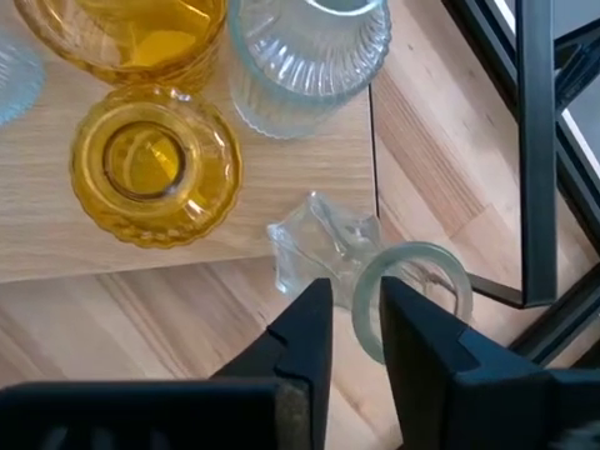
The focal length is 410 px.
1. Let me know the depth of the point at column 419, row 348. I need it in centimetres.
Estimated at 7.2 centimetres.
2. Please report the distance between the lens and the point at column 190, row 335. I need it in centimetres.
About 27.3 centimetres from the camera.
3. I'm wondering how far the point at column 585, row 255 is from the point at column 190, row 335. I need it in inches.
12.4 inches
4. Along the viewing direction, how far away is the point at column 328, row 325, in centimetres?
It's about 7.9 centimetres away.
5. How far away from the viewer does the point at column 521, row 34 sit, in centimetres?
Approximately 10.5 centimetres.
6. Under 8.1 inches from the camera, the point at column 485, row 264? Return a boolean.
False
